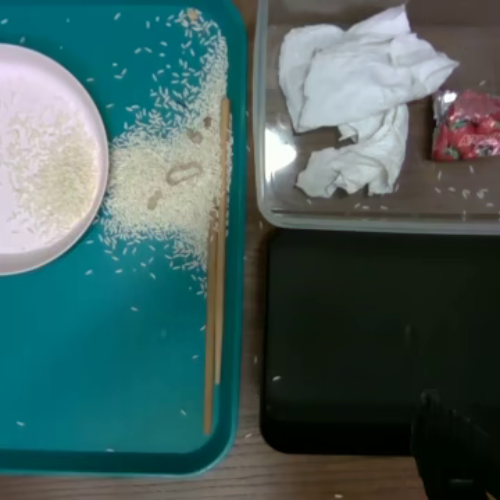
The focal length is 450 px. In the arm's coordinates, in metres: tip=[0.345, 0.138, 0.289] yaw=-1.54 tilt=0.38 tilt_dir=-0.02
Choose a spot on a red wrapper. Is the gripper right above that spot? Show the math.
Red wrapper: at (492, 125)
Spot straight below the gripper: (192, 272)
Offset right in the image ≈ 0.236 m
Offset up in the image ≈ 0.119 m
Image right, in the arm's axes = (cos(yaw), sin(yaw)) = (cos(-1.54), sin(-1.54)) = (0.031, -1.000)
Image up, in the arm's axes = (-sin(yaw), cos(yaw)) = (1.000, 0.031)
Move = offset right × image right + offset up × image up = 0.236 × (0.031, -1.000) + 0.119 × (1.000, 0.031) = (0.126, -0.232) m
Goal = tip + move = (0.345, 0.138) + (0.126, -0.232) = (0.471, -0.094) m
Length of the move = √(0.126² + (-0.232)²) = 0.264 m
Lined up (within 0.02 m)? 0.264 ≥ 0.02, so no
